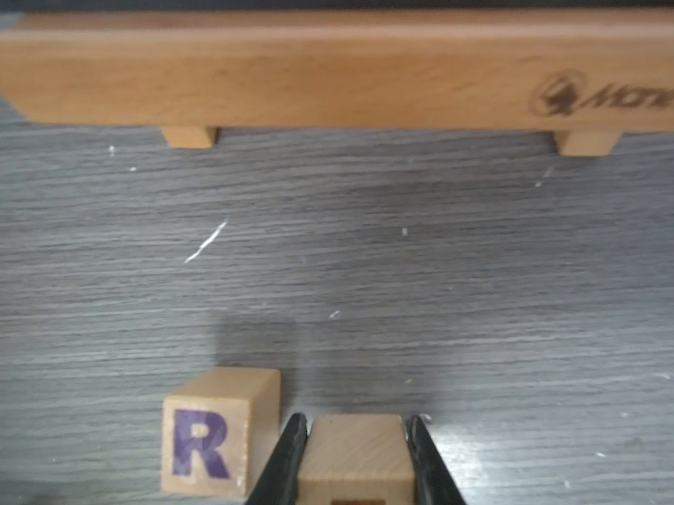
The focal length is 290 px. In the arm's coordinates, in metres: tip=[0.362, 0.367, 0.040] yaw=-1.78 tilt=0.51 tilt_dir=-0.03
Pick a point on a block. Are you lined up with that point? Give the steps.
Block: pixel (221, 422)
Going straight down, the gripper lands at: (370, 429)
Gap right in the picture ≈ -0.047 m
Gap up in the picture ≈ 0.002 m
Picture right, in the arm's axes = (cos(yaw), sin(yaw)) = (cos(-1.78), sin(-1.78)) = (-0.208, -0.978)
Picture up, in the arm's axes = (-sin(yaw), cos(yaw)) = (0.978, -0.208)
Move = gap right × picture right + gap up × picture up = -0.047 × (-0.208, -0.978) + 0.002 × (0.978, -0.208) = (0.012, 0.046) m
New position = tip + move = (0.362, 0.367) + (0.012, 0.046) = (0.374, 0.413) m
Distance to move = √(0.012² + 0.046²) = 0.048 m
Lined up (within 0.02 m)? 0.048 ≥ 0.02, so no
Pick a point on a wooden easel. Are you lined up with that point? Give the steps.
Wooden easel: pixel (592, 74)
Going straight down, the gripper lands at: (370, 429)
Gap right in the picture ≈ 0.051 m
Gap up in the picture ≈ 0.088 m
Picture right, in the arm's axes = (cos(yaw), sin(yaw)) = (cos(-1.78), sin(-1.78)) = (-0.208, -0.978)
Picture up, in the arm's axes = (-sin(yaw), cos(yaw)) = (0.978, -0.208)
Move = gap right × picture right + gap up × picture up = 0.051 × (-0.208, -0.978) + 0.088 × (0.978, -0.208) = (0.075, -0.068) m
New position = tip + move = (0.362, 0.367) + (0.075, -0.068) = (0.437, 0.299) m
Distance to move = √(0.075² + (-0.068)²) = 0.101 m
Lined up (within 0.02 m)? 0.101 ≥ 0.02, so no
